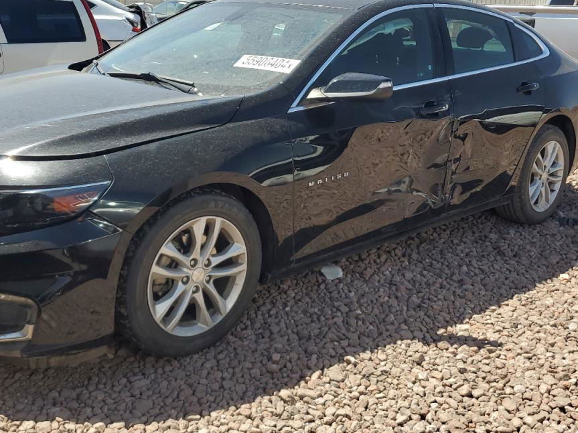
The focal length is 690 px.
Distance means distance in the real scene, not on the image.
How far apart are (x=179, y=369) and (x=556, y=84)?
341 cm

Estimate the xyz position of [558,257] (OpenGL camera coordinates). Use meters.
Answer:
(1.75, -0.26, -4.64)

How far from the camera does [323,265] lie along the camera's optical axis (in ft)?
12.2

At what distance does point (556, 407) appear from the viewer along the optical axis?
2983mm

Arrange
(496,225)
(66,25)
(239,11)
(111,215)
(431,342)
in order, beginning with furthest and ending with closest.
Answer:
(66,25) → (496,225) → (239,11) → (431,342) → (111,215)

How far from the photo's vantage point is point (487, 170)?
14.7 feet

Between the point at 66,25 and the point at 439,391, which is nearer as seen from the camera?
the point at 439,391

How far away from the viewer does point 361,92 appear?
3.35 meters

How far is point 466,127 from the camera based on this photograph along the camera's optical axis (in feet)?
13.8

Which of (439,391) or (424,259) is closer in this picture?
(439,391)

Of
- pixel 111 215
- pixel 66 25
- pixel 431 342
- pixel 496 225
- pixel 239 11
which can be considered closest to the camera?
pixel 111 215

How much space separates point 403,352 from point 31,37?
17.6 feet

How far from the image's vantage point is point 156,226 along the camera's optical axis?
280 centimetres

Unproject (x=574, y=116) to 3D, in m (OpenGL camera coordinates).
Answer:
(2.05, 0.72, -5.09)

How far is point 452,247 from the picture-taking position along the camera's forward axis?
468 cm

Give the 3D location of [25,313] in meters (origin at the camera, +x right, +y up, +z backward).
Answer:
(-1.02, -0.38, -2.62)

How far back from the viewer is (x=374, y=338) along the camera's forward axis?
344cm

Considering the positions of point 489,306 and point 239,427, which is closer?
point 239,427

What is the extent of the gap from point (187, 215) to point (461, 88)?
2107 millimetres

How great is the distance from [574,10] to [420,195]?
495 cm

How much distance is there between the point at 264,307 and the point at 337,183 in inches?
29.6

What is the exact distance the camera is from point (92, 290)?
2689 mm

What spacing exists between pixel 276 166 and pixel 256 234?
0.33 metres
